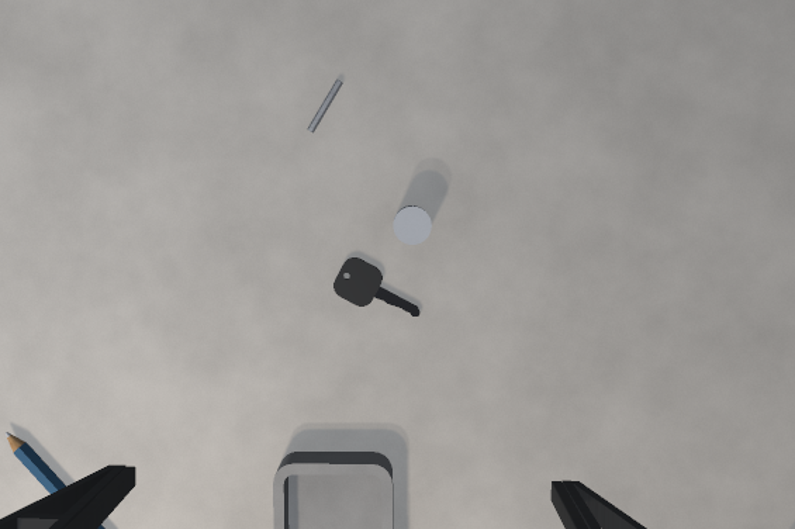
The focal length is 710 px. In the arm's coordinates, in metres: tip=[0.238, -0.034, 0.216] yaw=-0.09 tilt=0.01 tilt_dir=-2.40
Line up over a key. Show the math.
Key: pixel (367, 286)
Where the gripper would land: (380, 291)
Gap right in the picture ≈ -0.007 m
Gap up in the picture ≈ 0.002 m
Picture right, in the arm's axes = (cos(yaw), sin(yaw)) = (cos(-0.09), sin(-0.09)) = (0.996, -0.090)
Picture up, in the arm's axes = (-sin(yaw), cos(yaw)) = (0.090, 0.996)
Move = gap right * picture right + gap up * picture up = -0.007 * (0.996, -0.090) + 0.002 * (0.090, 0.996) = (-0.007, 0.003) m
Target = tip + move = (0.238, -0.034) + (-0.007, 0.003) = (0.231, -0.031) m
Length of the move = sqrt((-0.007)^2 + 0.003^2) = 0.008 m
Lined up before moving (within 0.02 m)? 0.008 < 0.02, so yes
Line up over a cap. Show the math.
Cap: pixel (411, 225)
Where the gripper would land: (380, 291)
Gap right in the picture ≈ 0.017 m
Gap up in the picture ≈ 0.039 m
Picture right, in the arm's axes = (cos(yaw), sin(yaw)) = (cos(-0.09), sin(-0.09)) = (0.996, -0.090)
Picture up, in the arm's axes = (-sin(yaw), cos(yaw)) = (0.090, 0.996)
Move = gap right * picture right + gap up * picture up = 0.017 * (0.996, -0.090) + 0.039 * (0.090, 0.996) = (0.020, 0.037) m
Target = tip + move = (0.238, -0.034) + (0.020, 0.037) = (0.258, 0.003) m
Length of the move = sqrt(0.020^2 + 0.037^2) = 0.042 m
Lined up before moving (within 0.02 m)? 0.042 >= 0.02, so no
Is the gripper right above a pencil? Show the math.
Pencil: pixel (35, 464)
Where the gripper would land: (380, 291)
Gap right in the picture ≈ -0.198 m
Gap up in the picture ≈ -0.106 m
Picture right, in the arm's axes = (cos(yaw), sin(yaw)) = (cos(-0.09), sin(-0.09)) = (0.996, -0.090)
Picture up, in the arm's axes = (-sin(yaw), cos(yaw)) = (0.090, 0.996)
Move = gap right * picture right + gap up * picture up = -0.198 * (0.996, -0.090) + (-0.106) * (0.090, 0.996) = (-0.207, -0.088) m
Target = tip + move = (0.238, -0.034) + (-0.207, -0.088) = (0.031, -0.122) m
Length of the move = sqrt((-0.207)^2 + (-0.088)^2) = 0.225 m
Lined up (within 0.02 m)? 0.225 >= 0.02, so no
